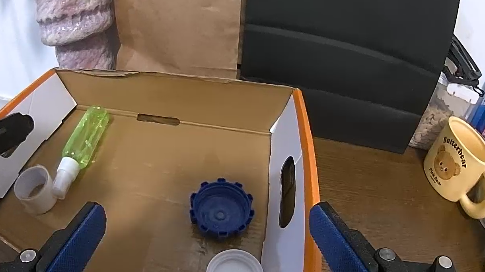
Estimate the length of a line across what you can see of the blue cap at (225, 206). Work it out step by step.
Actual size ≈ 5.2 cm
Endpoints: (190, 215), (252, 200)
Apparent size = √((252 - 190)² + (215 - 200)²) = 64 px
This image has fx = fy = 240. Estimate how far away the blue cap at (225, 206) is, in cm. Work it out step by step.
Distance = focal length · actual size / apparent size = 240 · 5.2 / 64 = 19.5 cm
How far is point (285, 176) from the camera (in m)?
0.199
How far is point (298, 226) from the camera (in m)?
0.140
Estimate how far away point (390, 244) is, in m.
0.168
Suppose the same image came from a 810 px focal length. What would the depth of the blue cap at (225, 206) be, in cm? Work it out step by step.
Distance = focal length · actual size / apparent size = 810 · 5.2 / 64 = 65.8 cm
